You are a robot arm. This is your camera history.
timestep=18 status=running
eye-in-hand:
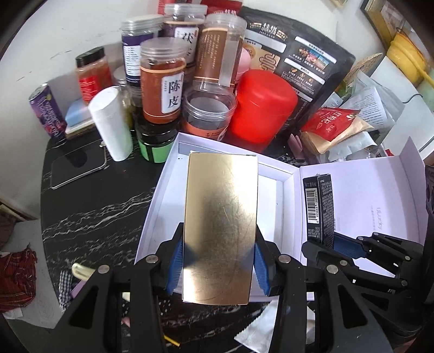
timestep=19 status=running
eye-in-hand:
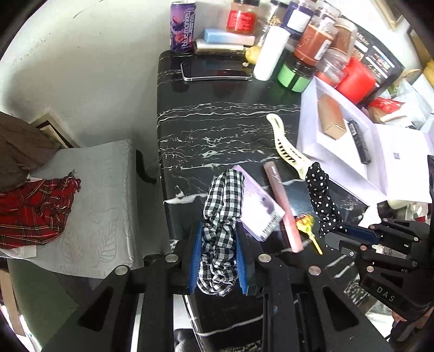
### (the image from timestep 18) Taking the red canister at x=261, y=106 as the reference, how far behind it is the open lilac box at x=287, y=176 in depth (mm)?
About 83 mm.

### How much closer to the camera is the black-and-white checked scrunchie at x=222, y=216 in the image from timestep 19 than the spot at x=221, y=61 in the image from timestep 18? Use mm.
57 mm.

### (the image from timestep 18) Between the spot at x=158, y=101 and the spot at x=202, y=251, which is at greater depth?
The spot at x=158, y=101.

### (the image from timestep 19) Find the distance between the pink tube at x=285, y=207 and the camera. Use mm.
About 207 mm.

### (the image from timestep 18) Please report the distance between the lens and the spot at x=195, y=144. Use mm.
About 271 mm.

